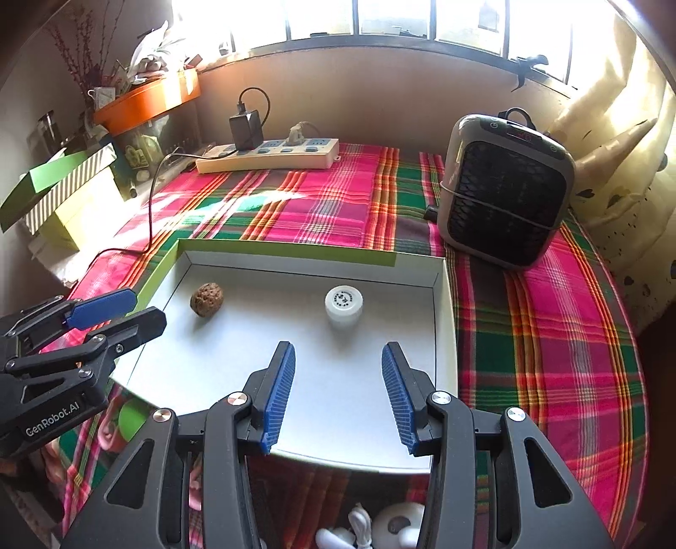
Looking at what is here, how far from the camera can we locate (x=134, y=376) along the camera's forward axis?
0.161 meters

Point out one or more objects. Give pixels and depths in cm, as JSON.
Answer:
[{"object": "grey heater", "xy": [502, 194], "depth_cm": 17.0}, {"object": "brown walnut", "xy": [206, 299], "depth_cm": 18.5}, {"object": "small white capped jar", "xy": [344, 302], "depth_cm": 18.0}]

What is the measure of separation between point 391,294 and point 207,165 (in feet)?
1.295

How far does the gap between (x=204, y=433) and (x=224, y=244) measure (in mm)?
181

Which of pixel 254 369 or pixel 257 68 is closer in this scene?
pixel 254 369

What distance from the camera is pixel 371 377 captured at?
6.45 inches

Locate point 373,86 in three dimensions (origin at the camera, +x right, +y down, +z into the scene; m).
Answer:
(0.070, -0.366, 0.378)

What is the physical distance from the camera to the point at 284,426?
0.474 ft

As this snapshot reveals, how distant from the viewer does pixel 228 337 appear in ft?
0.613

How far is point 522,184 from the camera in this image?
154 mm

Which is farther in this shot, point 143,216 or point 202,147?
point 202,147

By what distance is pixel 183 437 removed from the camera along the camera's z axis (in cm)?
6.1

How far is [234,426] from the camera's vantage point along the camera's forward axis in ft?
0.212

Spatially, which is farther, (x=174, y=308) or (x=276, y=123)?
(x=276, y=123)

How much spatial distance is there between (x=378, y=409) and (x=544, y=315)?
0.581 feet

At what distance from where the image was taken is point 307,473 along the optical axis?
12.6cm

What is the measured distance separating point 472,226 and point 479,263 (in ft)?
0.142

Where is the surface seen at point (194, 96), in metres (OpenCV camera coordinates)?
(-0.315, -0.417, 0.403)
